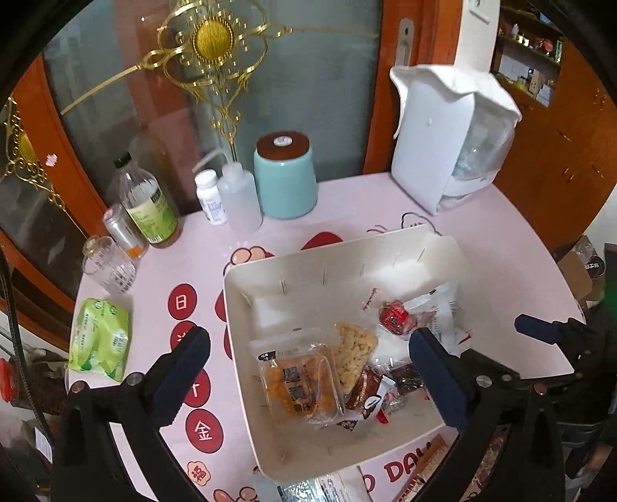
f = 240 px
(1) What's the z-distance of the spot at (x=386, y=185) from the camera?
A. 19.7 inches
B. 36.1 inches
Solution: A. 19.7 inches
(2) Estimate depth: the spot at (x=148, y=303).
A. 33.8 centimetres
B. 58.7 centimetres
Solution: A. 33.8 centimetres
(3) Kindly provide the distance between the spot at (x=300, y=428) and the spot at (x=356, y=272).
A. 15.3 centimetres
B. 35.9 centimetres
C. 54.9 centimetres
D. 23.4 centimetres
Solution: D. 23.4 centimetres
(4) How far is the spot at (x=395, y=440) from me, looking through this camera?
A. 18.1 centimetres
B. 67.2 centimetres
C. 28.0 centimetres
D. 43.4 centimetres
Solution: A. 18.1 centimetres
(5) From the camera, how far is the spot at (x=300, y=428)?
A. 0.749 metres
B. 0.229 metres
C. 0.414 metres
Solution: B. 0.229 metres
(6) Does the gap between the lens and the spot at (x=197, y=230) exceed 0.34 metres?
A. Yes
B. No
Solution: A. Yes
